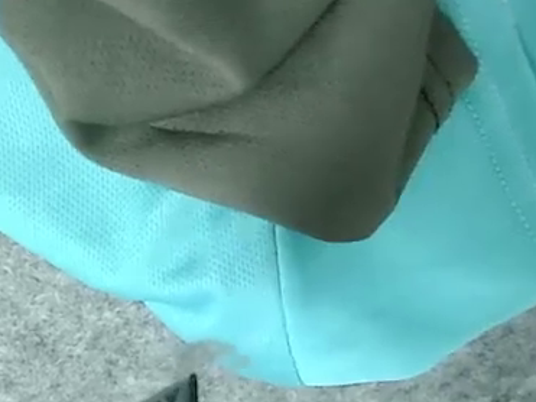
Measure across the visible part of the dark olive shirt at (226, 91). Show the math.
Physical size ≈ 9.5 cm
Endpoints: (41, 91), (458, 91)
Size in the image = 458 - 41 = 417 px
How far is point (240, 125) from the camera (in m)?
0.133
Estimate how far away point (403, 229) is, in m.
0.180
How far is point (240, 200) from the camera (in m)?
0.141
